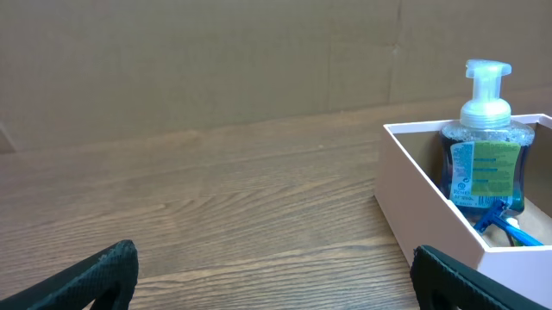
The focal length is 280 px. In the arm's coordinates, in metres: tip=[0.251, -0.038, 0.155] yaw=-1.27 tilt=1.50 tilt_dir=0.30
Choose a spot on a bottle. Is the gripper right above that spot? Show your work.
Bottle: pixel (487, 141)
Where the gripper would land: below the image
Error right in the image ≈ 0.210 m
Error up in the image ≈ 0.185 m
Image right, in the arm's axes = (cos(yaw), sin(yaw)) = (cos(-1.27), sin(-1.27)) = (0.296, -0.955)
Image up, in the arm's axes = (-sin(yaw), cos(yaw)) = (0.955, 0.296)
Move = error right · image right + error up · image up = 0.210 · (0.296, -0.955) + 0.185 · (0.955, 0.296) = (0.239, -0.146) m
Goal = tip + move = (0.251, -0.038) + (0.239, -0.146) = (0.490, -0.184) m
Distance to move = √(0.239² + (-0.146)²) = 0.280 m
Lined up (within 0.02 m)? 0.280 ≥ 0.02, so no
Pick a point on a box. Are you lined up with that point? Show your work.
Box: pixel (426, 220)
Where the gripper would land: below the image
Error right in the image ≈ 0.123 m
Error up in the image ≈ 0.115 m
Image right, in the arm's axes = (cos(yaw), sin(yaw)) = (cos(-1.27), sin(-1.27)) = (0.296, -0.955)
Image up, in the arm's axes = (-sin(yaw), cos(yaw)) = (0.955, 0.296)
Move = error right · image right + error up · image up = 0.123 · (0.296, -0.955) + 0.115 · (0.955, 0.296) = (0.146, -0.083) m
Goal = tip + move = (0.251, -0.038) + (0.146, -0.083) = (0.397, -0.121) m
Distance to move = √(0.146² + (-0.083)²) = 0.168 m
Lined up (within 0.02 m)? 0.168 ≥ 0.02, so no
